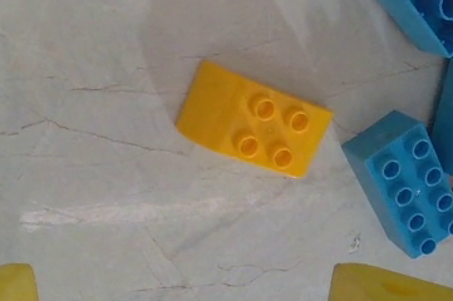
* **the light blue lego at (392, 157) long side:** 6.4 cm
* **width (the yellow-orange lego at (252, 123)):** 3.0 cm
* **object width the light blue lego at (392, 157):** 3.4 cm
